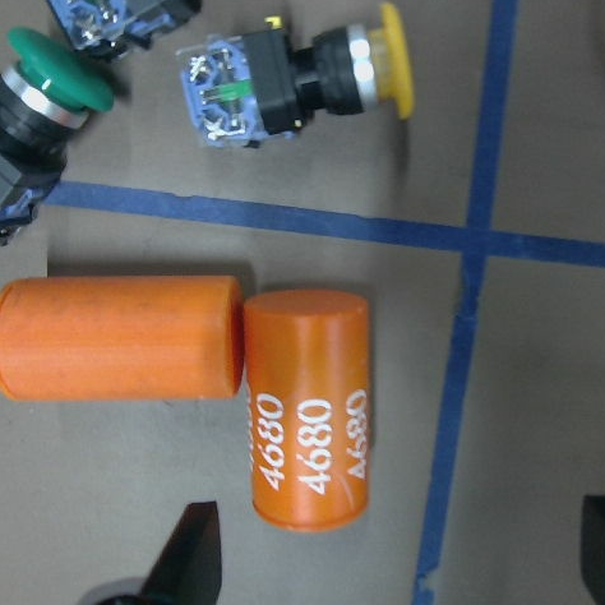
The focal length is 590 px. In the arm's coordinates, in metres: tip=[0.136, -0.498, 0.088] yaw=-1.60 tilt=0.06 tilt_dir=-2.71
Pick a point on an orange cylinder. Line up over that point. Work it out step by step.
Orange cylinder: pixel (67, 337)
Going straight down, the gripper lands at: (373, 395)
Error right in the image ≈ -0.107 m
Error up in the image ≈ 0.040 m
Image right, in the arm's axes = (cos(yaw), sin(yaw)) = (cos(-1.60), sin(-1.60)) = (-0.029, -1.000)
Image up, in the arm's axes = (-sin(yaw), cos(yaw)) = (1.000, -0.029)
Move = error right × image right + error up × image up = -0.107 × (-0.029, -1.000) + 0.040 × (1.000, -0.029) = (0.043, 0.106) m
Goal = tip + move = (0.136, -0.498) + (0.043, 0.106) = (0.179, -0.392) m
Length of the move = √(0.043² + 0.106²) = 0.114 m
Lined up to begin with (within 0.02 m)? 0.114 ≥ 0.02, so no
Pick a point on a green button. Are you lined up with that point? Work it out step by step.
Green button: pixel (52, 68)
Going straight down, the gripper lands at: (373, 395)
Error right in the image ≈ -0.107 m
Error up in the image ≈ 0.130 m
Image right, in the arm's axes = (cos(yaw), sin(yaw)) = (cos(-1.60), sin(-1.60)) = (-0.029, -1.000)
Image up, in the arm's axes = (-sin(yaw), cos(yaw)) = (1.000, -0.029)
Move = error right × image right + error up × image up = -0.107 × (-0.029, -1.000) + 0.130 × (1.000, -0.029) = (0.133, 0.103) m
Goal = tip + move = (0.136, -0.498) + (0.133, 0.103) = (0.269, -0.395) m
Length of the move = √(0.133² + 0.103²) = 0.168 m
Lined up (within 0.02 m)? 0.168 ≥ 0.02, so no
